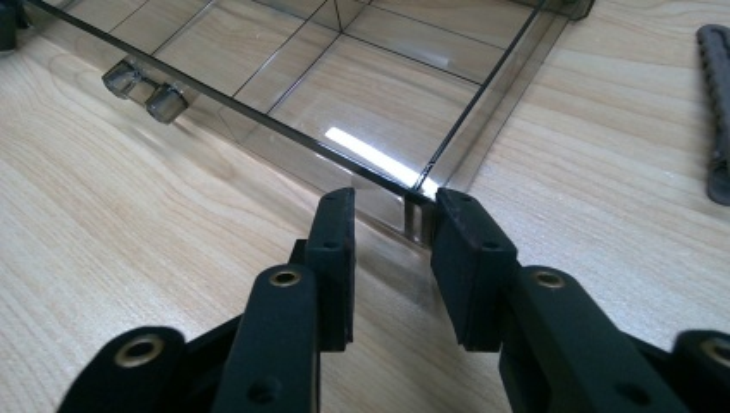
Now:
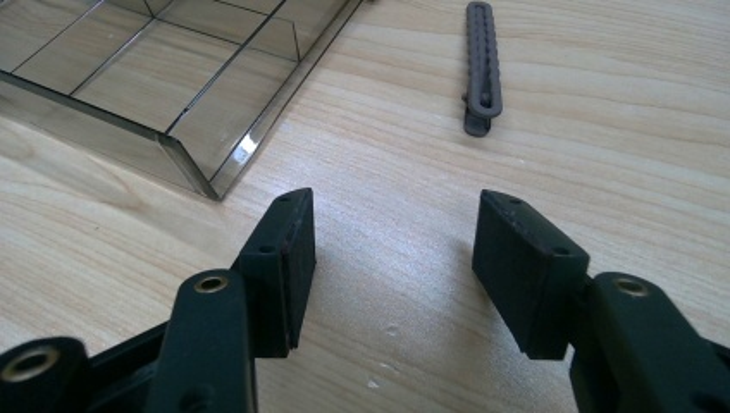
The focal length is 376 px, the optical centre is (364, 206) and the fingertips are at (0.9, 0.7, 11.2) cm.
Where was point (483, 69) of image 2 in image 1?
out of view
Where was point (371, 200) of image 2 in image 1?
[594, 272]
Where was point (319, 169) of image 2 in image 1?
[530, 226]
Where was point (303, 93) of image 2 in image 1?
[505, 132]
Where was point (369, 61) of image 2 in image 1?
[577, 96]
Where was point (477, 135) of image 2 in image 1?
[727, 203]
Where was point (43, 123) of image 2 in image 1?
[246, 141]
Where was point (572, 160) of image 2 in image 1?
out of view
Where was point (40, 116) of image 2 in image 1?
[244, 134]
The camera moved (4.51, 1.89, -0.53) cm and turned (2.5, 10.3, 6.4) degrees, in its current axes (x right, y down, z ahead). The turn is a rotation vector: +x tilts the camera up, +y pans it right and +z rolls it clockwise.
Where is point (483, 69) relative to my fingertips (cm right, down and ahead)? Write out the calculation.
Match in image 1: out of view, so can't triangulate
Depth by eye ~ 14.0 cm
Right of the camera = (x - centre x) * depth / focal length = (483 - 364) * 14.0 / 376 = 4.4 cm
Down from the camera = (y - centre y) * depth / focal length = (69 - 206) * 14.0 / 376 = -5.1 cm
Offset = (right, down, depth) - fingertips = (4.4, -5.1, 14.0) - (0.9, 0.7, 11.2) = (3.5, -5.8, 2.8) cm
Would the fingertips close on that exact spot? no
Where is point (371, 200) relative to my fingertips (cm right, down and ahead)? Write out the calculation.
Match in image 1: (594, 272)
Lens distortion: small
With the camera's turn undone = (594, 272) rotated by (-2.5, -10.3, -6.4) degrees = (517, 262)
Shift in x = 517 - 371 = 146 px
Pixels from centre = 517 - 364 = 153 px
Depth = (focal length * move right - pixels from centre * move ahead) / shift = (376 * 4.51 - 153 * (-0.53)) / 146 = (1695.76 - (-81.09)) / 146 = 1776.85 / 146 = 12.2 cm
Right of the camera = (x - centre x) * depth / focal length = (371 - 364) * 12.2 / 376 = 0.2 cm
Down from the camera = (y - centre y) * depth / focal length = (200 - 206) * 12.2 / 376 = -0.2 cm
Offset = (right, down, depth) - fingertips = (0.2, -0.2, 12.2) - (0.9, 0.7, 11.2) = (-0.7, -0.9, 1.0) cm
Would the fingertips close on that exact spot? maybe
